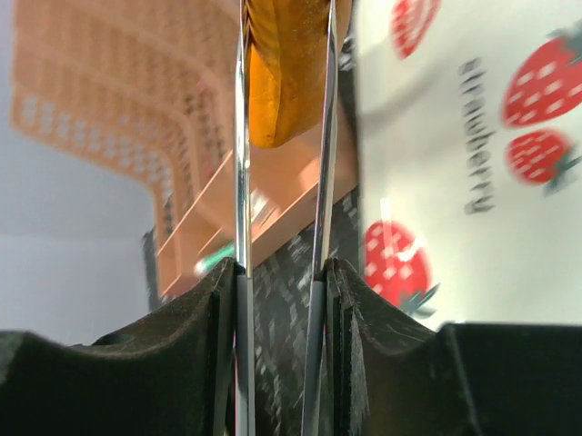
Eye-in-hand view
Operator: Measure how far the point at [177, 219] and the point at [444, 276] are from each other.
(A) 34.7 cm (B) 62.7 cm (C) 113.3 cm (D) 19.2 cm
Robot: A
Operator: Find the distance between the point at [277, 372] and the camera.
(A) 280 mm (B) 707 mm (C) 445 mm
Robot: C
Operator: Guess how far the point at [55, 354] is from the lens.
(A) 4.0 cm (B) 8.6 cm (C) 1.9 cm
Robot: A
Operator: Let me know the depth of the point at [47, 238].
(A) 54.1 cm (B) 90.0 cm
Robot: B
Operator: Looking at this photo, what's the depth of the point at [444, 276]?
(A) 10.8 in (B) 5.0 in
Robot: A
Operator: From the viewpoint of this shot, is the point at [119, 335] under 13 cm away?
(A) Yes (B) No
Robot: A
